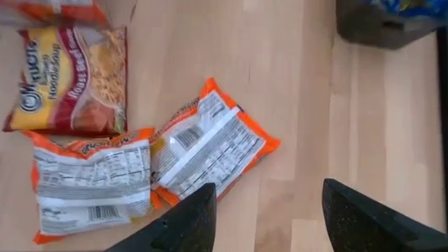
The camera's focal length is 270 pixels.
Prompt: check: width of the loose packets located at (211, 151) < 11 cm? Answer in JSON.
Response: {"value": false}

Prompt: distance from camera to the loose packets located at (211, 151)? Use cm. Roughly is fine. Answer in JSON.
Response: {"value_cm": 31}

